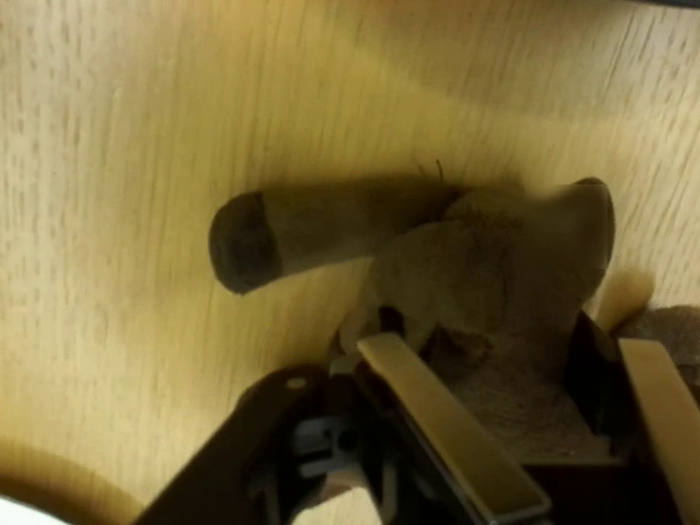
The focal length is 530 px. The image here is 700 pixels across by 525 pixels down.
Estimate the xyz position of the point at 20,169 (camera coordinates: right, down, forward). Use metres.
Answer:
(-0.103, -0.029, 0.176)

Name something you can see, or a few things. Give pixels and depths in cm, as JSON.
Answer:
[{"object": "brown toy moose", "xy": [499, 270], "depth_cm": 14.6}]

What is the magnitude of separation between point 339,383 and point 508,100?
0.106 m

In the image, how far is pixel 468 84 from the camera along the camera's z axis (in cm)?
16.7

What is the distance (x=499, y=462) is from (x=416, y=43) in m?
0.127

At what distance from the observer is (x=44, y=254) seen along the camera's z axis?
0.186 meters

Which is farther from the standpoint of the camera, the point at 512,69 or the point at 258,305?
the point at 258,305

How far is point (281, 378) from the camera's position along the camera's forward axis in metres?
0.117

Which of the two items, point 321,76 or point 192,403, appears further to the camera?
point 192,403

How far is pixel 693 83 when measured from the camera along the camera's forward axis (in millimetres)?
168

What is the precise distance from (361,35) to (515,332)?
0.099m

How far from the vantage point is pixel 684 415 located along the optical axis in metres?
0.095

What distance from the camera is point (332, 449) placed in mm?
115

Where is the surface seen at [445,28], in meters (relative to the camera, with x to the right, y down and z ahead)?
(0.029, -0.071, 0.162)

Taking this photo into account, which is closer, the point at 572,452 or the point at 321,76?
the point at 572,452

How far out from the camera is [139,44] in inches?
6.44

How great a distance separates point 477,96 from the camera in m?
0.169

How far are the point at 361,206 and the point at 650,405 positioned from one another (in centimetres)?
9.7
